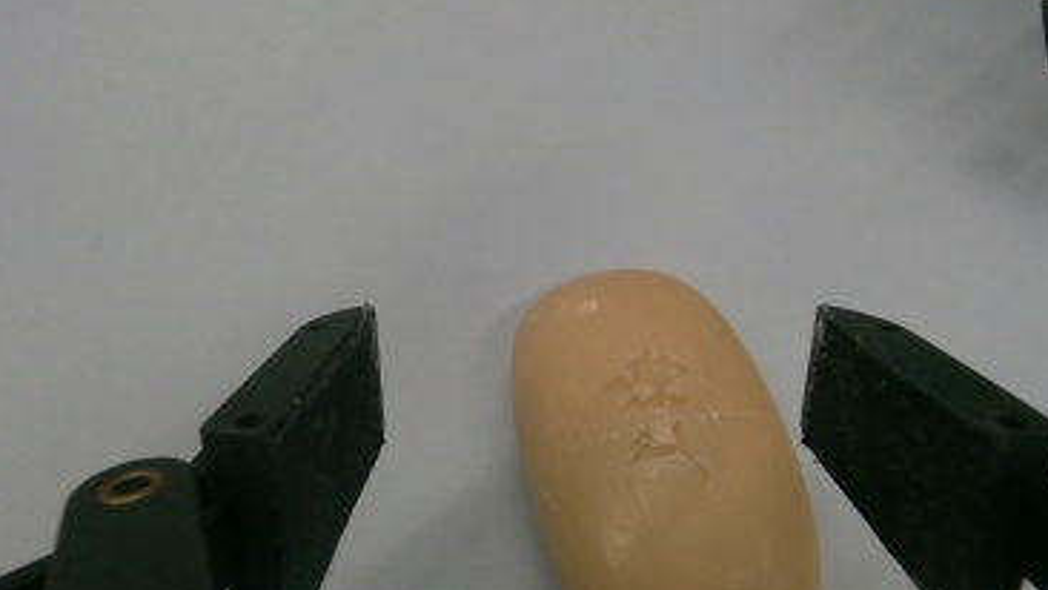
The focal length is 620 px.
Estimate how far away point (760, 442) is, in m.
0.130
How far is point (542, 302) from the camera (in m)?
0.158
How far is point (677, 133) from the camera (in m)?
0.218
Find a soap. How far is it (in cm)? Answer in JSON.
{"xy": [665, 451], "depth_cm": 12.8}
